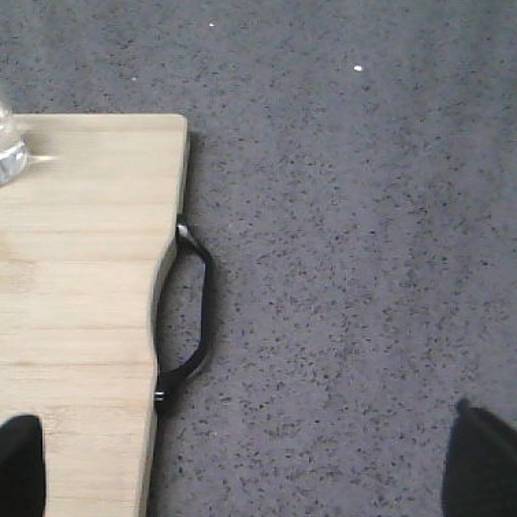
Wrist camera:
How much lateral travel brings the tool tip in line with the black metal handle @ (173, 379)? Just about 3.5 cm to the left.
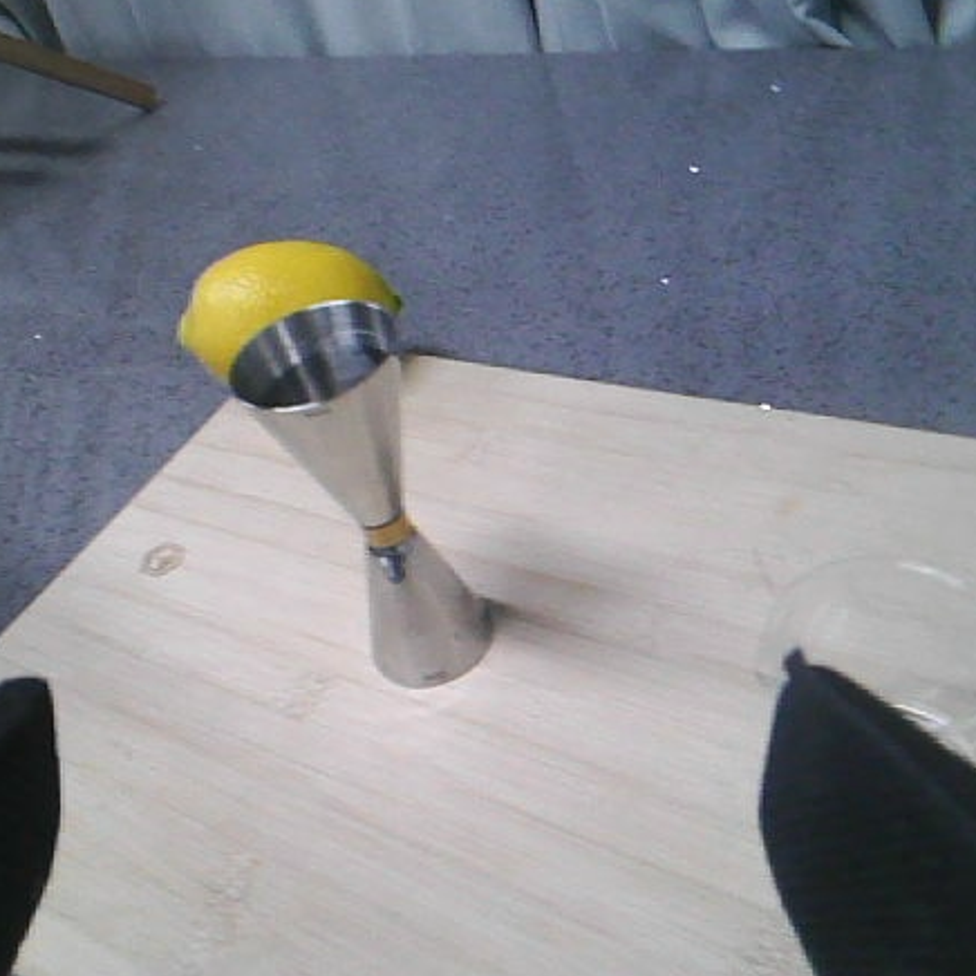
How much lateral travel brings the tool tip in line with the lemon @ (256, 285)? Just about 6.3 cm to the left.
